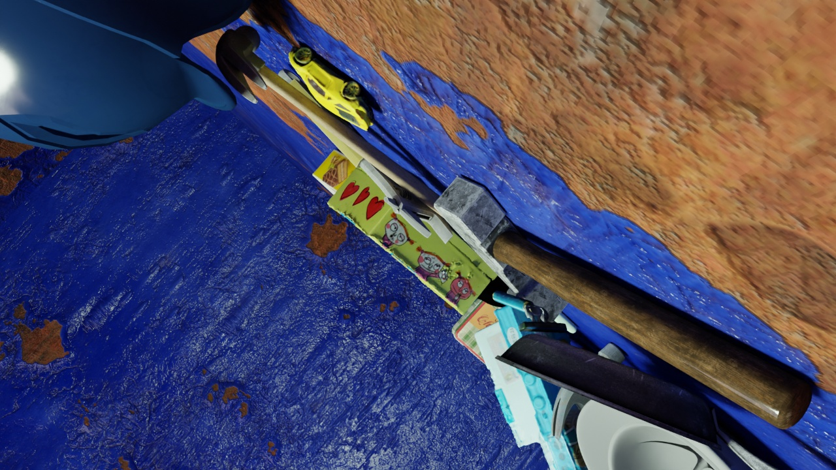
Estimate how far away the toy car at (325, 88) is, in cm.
54.5
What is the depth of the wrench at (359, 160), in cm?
65.4
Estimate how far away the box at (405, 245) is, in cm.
78.5
